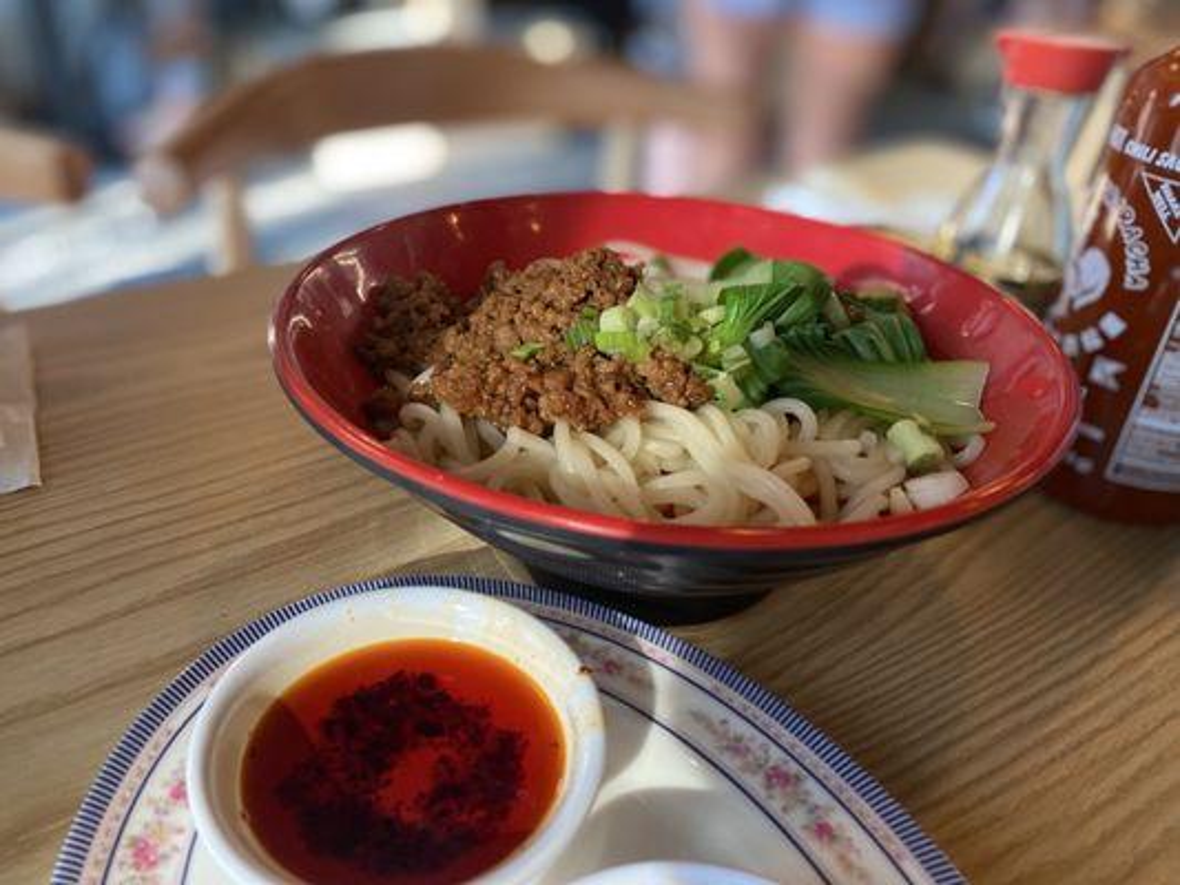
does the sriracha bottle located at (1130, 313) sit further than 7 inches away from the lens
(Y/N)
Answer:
Y
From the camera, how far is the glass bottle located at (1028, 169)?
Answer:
20.7 inches
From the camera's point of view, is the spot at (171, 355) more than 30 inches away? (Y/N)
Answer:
N
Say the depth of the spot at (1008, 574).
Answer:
16.0 inches
